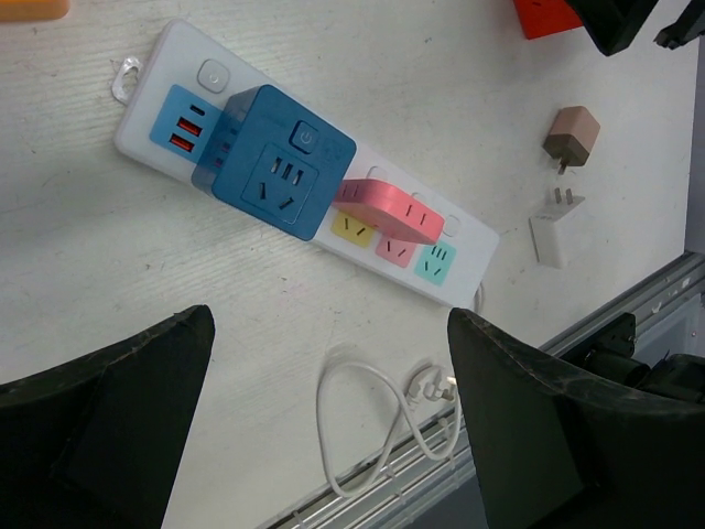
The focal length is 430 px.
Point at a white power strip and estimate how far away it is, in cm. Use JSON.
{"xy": [446, 270], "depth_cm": 36.2}
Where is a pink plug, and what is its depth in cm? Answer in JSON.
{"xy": [376, 203], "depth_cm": 24.9}
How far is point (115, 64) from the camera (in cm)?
24.3
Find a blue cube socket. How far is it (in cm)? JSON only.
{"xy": [275, 162], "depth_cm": 21.2}
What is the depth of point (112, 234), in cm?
26.3
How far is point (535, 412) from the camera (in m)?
0.081
